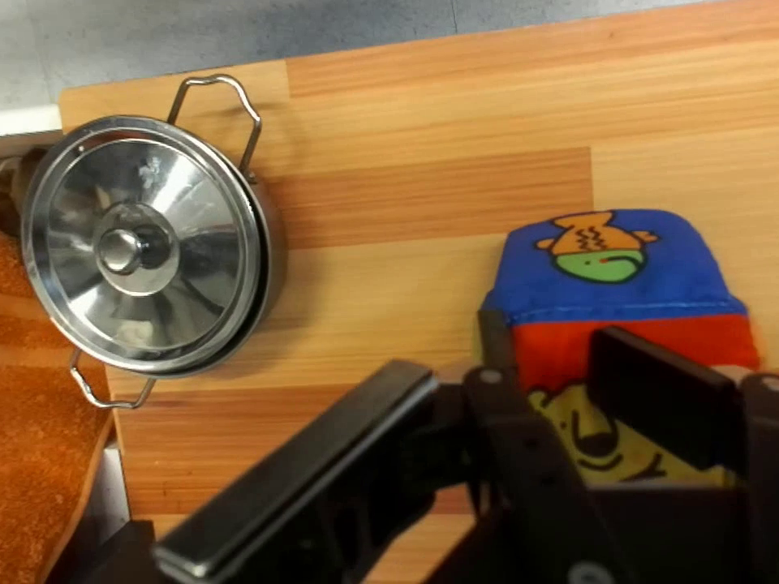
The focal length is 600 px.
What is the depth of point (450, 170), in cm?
24.4
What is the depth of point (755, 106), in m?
0.221
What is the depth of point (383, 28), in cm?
78.8
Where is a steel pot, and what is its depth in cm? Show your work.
Location: (152, 228)
Edges: (108, 117), (218, 362)
Size in pixels = √((218 - 108)² + (362 - 117)²) = 269 px
True size ≈ 10.3 cm
Distance = focal length · true size / size in pixels = 600 · 10.3 / 269 = 23.0 cm
